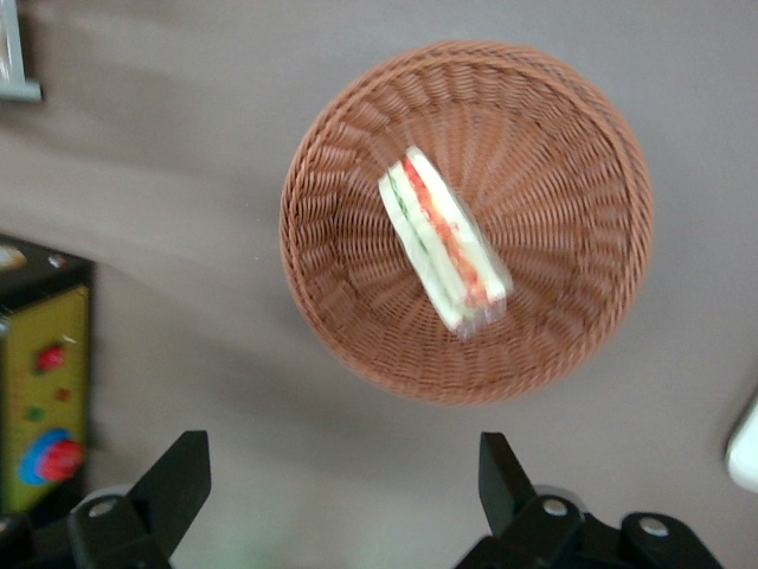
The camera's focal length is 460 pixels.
**Question:** Suppose two grippers wait at opposite side edges of the image. Which one, right or left, has the longer reach to the basket near <569, 179>?
**Answer:** left

**Question:** Where, left or right, would the basket near <569, 179> be in a top-bottom flipped copy of the picture?
**Answer:** right

